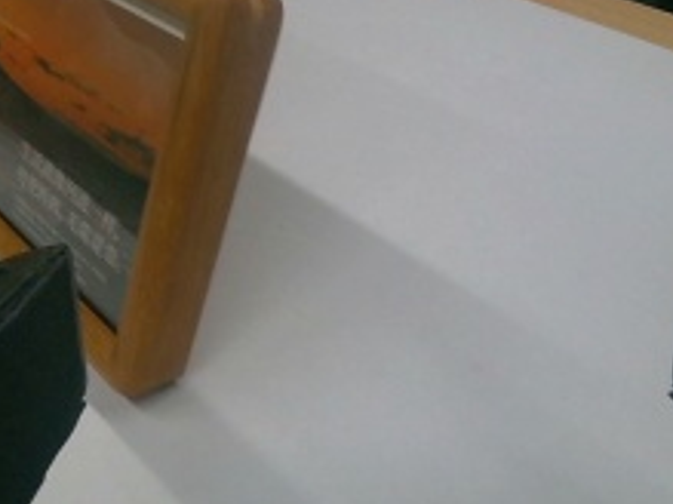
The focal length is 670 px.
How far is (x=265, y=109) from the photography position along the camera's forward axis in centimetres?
32.0

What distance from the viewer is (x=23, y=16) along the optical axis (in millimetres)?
205

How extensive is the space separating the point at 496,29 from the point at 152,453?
307mm

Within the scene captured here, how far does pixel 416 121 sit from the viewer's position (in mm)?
317

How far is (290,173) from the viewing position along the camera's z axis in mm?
287

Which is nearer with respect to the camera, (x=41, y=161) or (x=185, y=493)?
(x=185, y=493)

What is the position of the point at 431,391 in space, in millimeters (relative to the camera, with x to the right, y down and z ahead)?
(30, 44, 212)

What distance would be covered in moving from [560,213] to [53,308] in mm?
231

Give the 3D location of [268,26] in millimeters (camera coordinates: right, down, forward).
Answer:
(-17, -56, 162)

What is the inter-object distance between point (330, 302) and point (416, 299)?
0.100ft

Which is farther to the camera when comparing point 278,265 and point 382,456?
point 278,265

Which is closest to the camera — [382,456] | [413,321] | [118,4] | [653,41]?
[118,4]

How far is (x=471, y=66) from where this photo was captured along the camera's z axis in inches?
14.00

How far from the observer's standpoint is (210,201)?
6.95 inches

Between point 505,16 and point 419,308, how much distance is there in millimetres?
241

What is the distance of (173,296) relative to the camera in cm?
18.5

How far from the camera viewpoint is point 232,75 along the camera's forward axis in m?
0.16

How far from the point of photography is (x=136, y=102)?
17.7cm

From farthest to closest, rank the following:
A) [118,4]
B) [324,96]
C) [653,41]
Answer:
1. [653,41]
2. [324,96]
3. [118,4]

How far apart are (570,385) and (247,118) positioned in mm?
131

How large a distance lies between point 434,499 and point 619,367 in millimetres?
79

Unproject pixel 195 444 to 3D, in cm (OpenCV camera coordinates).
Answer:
(-4.1, 5.6, 19.6)

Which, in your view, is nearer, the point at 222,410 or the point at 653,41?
the point at 222,410
